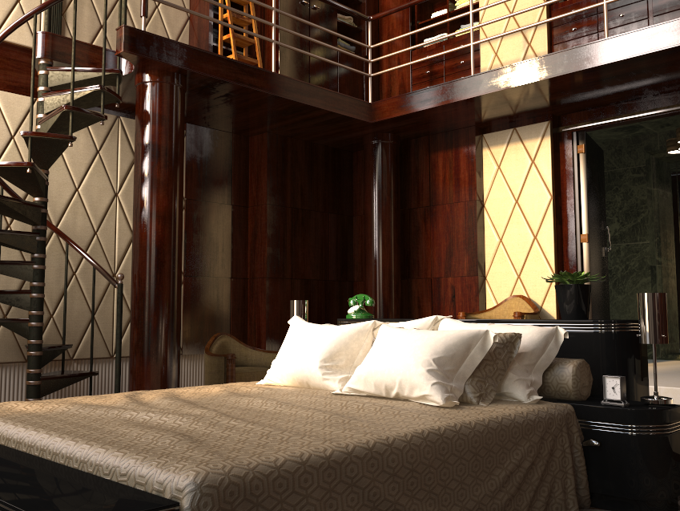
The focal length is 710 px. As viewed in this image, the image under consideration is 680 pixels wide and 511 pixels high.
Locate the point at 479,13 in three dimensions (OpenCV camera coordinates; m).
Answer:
(1.16, -2.02, 5.91)

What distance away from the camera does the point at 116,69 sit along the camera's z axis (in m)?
4.27

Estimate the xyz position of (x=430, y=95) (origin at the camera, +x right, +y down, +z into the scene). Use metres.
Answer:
(0.67, -1.19, 5.28)

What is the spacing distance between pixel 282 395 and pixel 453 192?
142 inches

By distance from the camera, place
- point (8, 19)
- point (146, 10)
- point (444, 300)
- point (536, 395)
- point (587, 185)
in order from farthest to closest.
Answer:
1. point (444, 300)
2. point (587, 185)
3. point (8, 19)
4. point (146, 10)
5. point (536, 395)

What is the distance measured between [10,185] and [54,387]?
1.38m

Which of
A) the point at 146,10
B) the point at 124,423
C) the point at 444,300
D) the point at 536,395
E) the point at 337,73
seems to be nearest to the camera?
the point at 124,423

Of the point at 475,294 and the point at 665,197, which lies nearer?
the point at 475,294

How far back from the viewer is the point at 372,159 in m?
6.00

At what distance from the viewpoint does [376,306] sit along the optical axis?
5887 mm

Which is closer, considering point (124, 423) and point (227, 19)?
point (124, 423)

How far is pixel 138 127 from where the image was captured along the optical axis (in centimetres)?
442

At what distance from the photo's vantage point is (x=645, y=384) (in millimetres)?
2843

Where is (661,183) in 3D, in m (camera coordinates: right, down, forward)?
(2.97, -0.67, 6.61)

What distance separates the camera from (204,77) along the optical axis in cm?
455

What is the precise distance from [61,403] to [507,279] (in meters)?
3.93

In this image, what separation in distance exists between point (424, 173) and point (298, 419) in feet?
14.0

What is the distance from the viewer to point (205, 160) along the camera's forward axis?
5.74 metres

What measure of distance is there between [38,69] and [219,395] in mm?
2807

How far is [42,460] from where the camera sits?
1757 millimetres

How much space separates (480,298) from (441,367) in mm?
3325

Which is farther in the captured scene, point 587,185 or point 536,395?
point 587,185

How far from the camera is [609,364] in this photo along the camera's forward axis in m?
2.76
